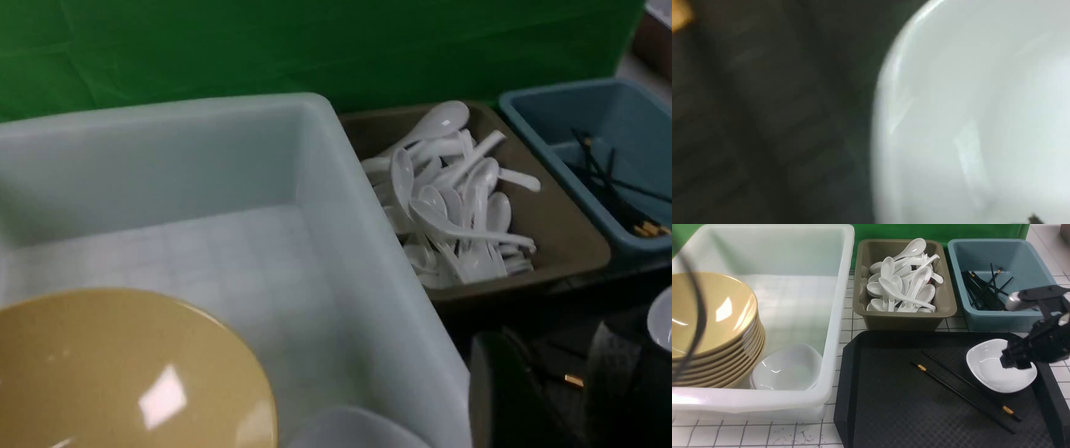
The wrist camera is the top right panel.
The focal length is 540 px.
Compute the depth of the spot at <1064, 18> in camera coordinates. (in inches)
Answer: 7.0 in
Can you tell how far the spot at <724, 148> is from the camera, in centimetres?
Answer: 21.4 cm
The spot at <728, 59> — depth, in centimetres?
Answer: 21.7 cm
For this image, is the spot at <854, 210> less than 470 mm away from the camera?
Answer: yep
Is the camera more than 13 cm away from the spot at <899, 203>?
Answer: yep
